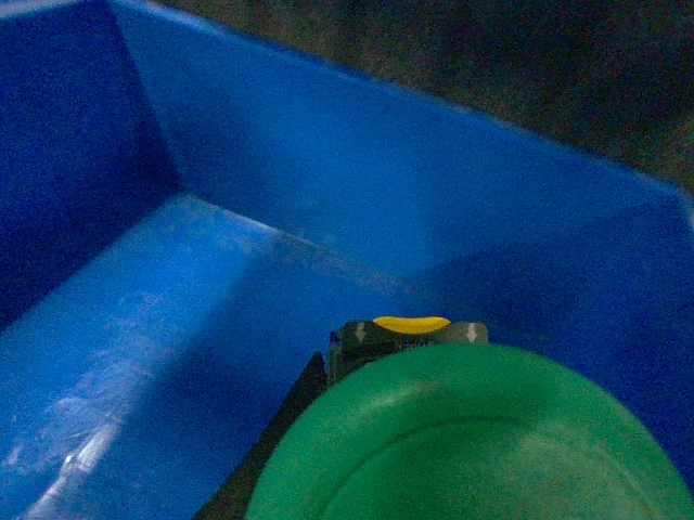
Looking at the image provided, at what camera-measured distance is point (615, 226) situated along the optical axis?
304 mm

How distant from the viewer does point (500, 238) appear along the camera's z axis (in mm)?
341

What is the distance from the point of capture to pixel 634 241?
295 millimetres

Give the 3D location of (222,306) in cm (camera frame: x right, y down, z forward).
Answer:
(-10.7, 3.0, 35.5)

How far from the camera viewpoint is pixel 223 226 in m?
0.418

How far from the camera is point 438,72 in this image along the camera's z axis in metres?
0.308

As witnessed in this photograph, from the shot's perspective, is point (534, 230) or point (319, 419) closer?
point (319, 419)

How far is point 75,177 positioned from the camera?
14.50 inches

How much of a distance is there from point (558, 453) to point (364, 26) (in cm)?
32.1

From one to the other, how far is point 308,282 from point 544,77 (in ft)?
0.781

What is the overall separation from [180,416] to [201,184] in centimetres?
23.1

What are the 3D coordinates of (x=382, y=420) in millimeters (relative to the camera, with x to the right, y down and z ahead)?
(4, 21, 60)

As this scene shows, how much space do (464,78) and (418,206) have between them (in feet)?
0.325

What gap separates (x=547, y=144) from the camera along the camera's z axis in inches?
11.47

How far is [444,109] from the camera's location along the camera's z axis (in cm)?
30.2

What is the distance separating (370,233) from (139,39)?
0.247 metres

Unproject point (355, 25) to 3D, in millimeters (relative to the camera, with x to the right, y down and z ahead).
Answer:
(0, -175, 312)

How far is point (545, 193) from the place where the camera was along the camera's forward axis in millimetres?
309

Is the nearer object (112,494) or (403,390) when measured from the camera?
(403,390)

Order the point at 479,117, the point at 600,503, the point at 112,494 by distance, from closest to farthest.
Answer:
1. the point at 600,503
2. the point at 112,494
3. the point at 479,117

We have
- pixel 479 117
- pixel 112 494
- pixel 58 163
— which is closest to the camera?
pixel 112 494
